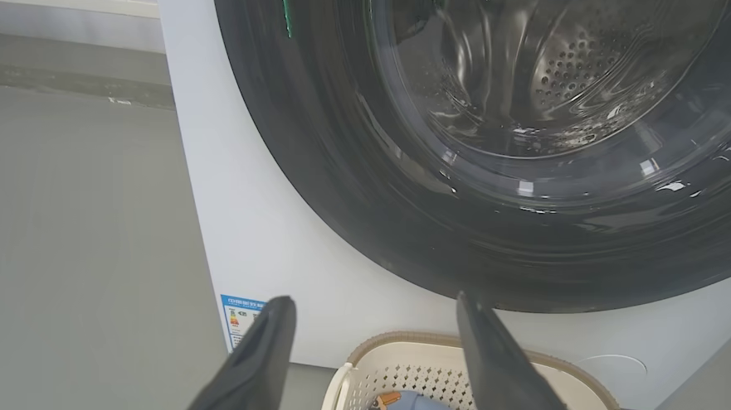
closer: the basket at pixel column 397, row 373 or the spot at pixel column 56, row 246: basket at pixel column 397, row 373
closer: the spot at pixel column 46, row 154 or the washing machine door at pixel column 372, row 192: washing machine door at pixel column 372, row 192
closer: the spot at pixel column 378, row 90 or the spot at pixel column 632, row 373: spot at pixel column 378, row 90
